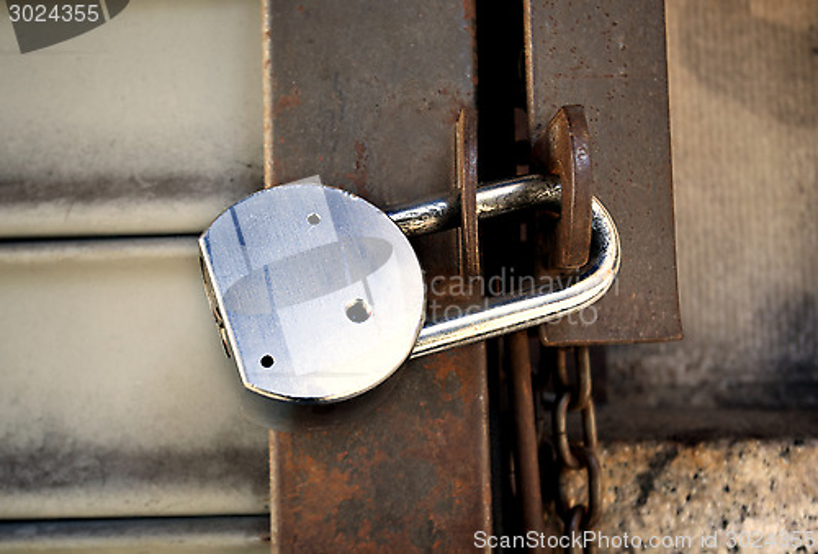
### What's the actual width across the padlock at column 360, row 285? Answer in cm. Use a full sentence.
The padlock at column 360, row 285 is roughly 6.1 centimetres across.

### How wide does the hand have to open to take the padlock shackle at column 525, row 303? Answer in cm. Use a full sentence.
Width-wise, the padlock shackle at column 525, row 303 comes in at 4.8 centimetres.

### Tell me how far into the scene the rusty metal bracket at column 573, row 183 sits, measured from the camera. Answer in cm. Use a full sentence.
The estimated depth of the rusty metal bracket at column 573, row 183 from the camera is 26.0 centimetres.

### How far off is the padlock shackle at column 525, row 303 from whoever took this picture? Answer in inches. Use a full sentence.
The distance from the camera to the padlock shackle at column 525, row 303 is 10.9 inches.

